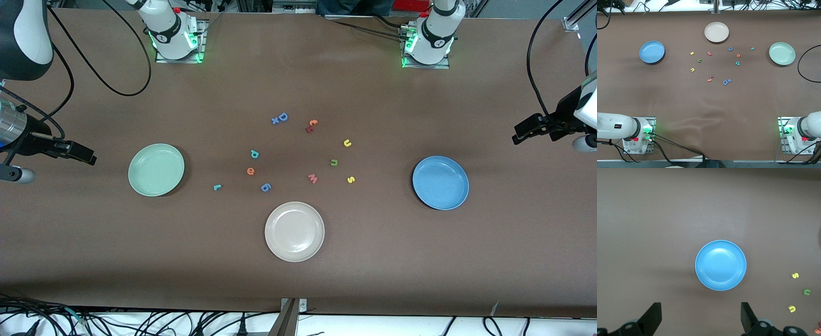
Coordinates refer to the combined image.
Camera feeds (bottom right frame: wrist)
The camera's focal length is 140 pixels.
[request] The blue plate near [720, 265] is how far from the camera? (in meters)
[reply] 0.541 meters.
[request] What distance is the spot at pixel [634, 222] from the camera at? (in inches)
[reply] 21.0 inches.
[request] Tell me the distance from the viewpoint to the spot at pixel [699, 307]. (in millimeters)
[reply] 554 millimeters.
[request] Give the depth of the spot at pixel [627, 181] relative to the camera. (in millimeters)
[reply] 524 millimeters.
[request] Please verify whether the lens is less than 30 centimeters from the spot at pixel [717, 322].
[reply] No.
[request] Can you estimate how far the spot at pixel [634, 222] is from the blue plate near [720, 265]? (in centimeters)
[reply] 37.7 centimeters.
